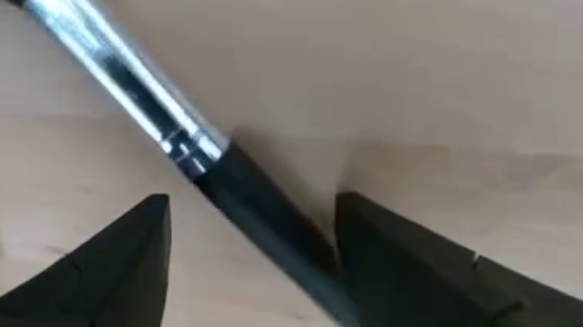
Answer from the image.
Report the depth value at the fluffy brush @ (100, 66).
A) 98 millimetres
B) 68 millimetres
A) 98 millimetres
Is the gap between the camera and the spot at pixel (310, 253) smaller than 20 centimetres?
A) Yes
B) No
A) Yes
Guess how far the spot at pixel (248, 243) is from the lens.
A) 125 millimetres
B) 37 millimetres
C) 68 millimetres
A) 125 millimetres
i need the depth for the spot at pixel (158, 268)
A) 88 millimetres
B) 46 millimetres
A) 88 millimetres
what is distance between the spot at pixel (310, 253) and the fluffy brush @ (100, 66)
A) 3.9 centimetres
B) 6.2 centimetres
B) 6.2 centimetres
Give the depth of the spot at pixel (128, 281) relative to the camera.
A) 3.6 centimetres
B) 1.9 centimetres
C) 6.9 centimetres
C) 6.9 centimetres
